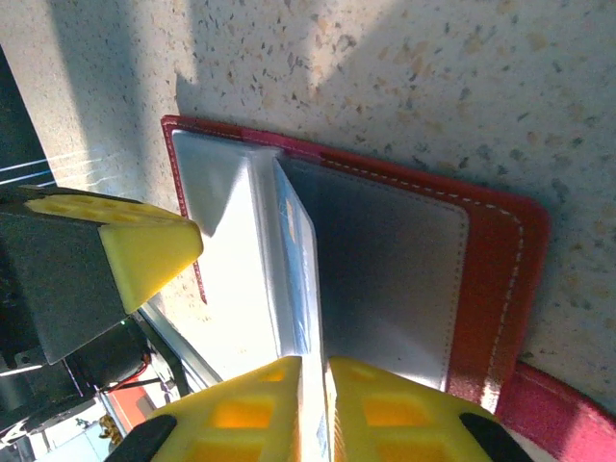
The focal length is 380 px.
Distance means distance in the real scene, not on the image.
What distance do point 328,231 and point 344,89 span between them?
39 mm

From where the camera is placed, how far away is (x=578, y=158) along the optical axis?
6.3 centimetres

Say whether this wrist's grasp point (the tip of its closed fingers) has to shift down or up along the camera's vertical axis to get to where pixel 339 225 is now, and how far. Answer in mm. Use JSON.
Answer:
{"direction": "up", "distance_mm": 37}

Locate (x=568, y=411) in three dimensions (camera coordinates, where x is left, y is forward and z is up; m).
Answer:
(-0.055, 0.080, -0.038)

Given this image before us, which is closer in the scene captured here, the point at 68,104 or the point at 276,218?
the point at 276,218

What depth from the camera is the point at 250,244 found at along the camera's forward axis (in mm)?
138

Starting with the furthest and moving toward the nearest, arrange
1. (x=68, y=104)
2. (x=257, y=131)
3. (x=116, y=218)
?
(x=68, y=104), (x=116, y=218), (x=257, y=131)

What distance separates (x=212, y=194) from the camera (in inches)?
5.80

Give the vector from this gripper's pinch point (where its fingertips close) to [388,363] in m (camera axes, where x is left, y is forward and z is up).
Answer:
(-0.022, 0.018, -0.003)

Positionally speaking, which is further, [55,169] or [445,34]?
[55,169]

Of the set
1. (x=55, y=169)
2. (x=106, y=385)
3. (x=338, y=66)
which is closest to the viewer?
(x=338, y=66)

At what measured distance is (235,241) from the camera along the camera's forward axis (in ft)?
0.482

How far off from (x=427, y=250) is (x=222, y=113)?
94mm

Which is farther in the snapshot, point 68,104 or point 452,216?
point 68,104

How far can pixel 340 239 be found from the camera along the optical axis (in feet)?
0.355

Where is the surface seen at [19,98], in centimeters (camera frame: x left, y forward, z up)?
(41.5, 53.4, 19.5)

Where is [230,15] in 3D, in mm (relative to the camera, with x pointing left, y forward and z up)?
(24, 116, 68)

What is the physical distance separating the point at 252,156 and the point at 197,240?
59 mm

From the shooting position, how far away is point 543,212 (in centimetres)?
6.9

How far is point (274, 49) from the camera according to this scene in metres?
0.107

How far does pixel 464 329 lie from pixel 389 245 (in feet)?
0.085

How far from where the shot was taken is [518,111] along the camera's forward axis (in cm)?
6.7

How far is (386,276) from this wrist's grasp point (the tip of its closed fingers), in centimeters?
3.1

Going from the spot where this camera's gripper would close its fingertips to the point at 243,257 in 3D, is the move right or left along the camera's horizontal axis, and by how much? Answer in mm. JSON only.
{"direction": "left", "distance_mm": 27}

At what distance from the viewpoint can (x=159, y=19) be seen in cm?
14.9

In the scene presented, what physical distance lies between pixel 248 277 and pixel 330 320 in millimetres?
42

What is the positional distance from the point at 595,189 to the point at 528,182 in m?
0.010
